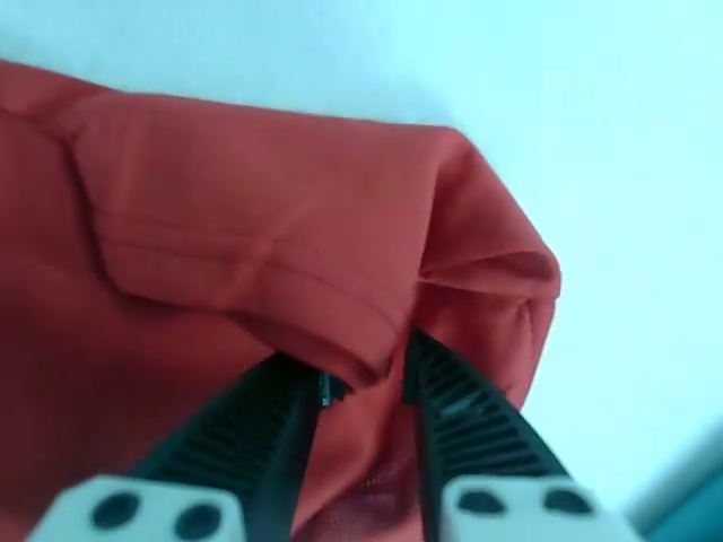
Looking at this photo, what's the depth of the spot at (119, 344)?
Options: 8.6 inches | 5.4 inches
5.4 inches
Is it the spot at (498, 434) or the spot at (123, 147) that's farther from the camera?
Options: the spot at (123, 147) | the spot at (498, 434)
the spot at (123, 147)
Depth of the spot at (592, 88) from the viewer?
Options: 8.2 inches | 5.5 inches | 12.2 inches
5.5 inches
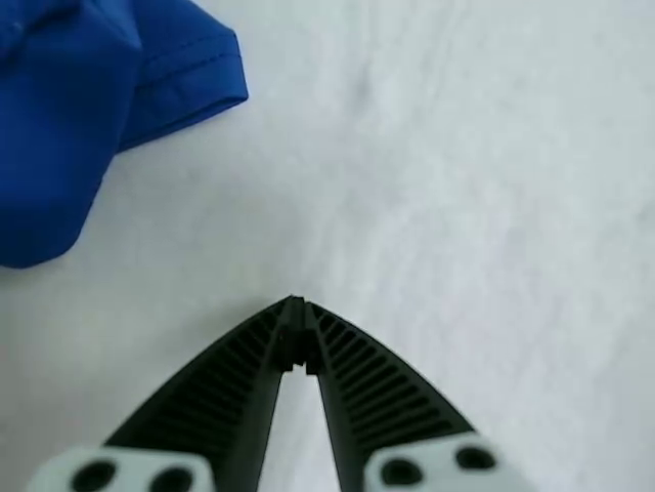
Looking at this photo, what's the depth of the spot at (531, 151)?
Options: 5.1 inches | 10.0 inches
5.1 inches
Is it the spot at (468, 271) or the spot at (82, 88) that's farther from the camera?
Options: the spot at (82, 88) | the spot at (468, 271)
the spot at (468, 271)
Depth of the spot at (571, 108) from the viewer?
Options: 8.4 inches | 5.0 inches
5.0 inches
